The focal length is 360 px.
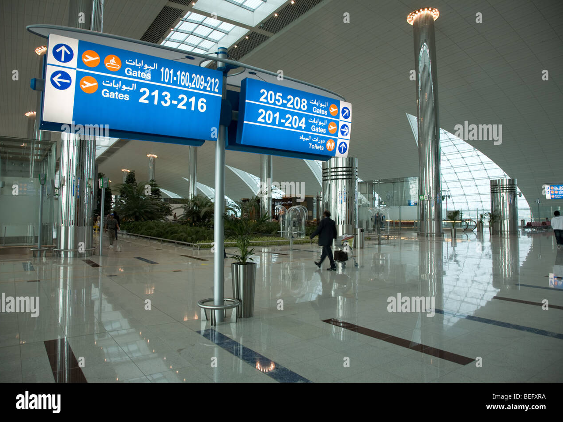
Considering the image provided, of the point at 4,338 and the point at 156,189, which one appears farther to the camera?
the point at 156,189

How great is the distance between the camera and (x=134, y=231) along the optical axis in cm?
2339

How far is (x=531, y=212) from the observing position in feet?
142

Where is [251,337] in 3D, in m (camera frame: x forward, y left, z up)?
(4.09, 0.34, -1.43)

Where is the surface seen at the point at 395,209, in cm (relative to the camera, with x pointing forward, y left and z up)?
(3671, -1154, 11)

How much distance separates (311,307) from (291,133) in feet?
8.58

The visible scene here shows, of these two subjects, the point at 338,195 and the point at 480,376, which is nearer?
the point at 480,376

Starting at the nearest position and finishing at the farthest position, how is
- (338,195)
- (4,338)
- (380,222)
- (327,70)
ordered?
(4,338)
(338,195)
(380,222)
(327,70)

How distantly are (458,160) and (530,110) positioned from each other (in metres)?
13.1

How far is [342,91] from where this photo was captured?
32667 millimetres

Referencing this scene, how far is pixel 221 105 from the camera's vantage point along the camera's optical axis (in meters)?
4.67

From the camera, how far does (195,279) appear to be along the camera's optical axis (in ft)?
25.9

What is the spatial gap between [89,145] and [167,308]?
914cm

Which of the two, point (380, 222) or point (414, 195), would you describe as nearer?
point (380, 222)

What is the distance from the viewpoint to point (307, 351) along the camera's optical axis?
3.65 meters

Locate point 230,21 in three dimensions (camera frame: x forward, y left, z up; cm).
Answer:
(2273, 319, 1190)

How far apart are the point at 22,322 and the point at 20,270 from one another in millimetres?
5322

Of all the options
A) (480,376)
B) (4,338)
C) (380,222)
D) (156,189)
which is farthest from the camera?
(156,189)

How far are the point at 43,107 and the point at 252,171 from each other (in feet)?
189

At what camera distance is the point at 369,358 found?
347 centimetres

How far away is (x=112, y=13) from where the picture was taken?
2131 centimetres

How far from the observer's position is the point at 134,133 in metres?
4.13

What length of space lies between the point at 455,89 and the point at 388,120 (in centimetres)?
733
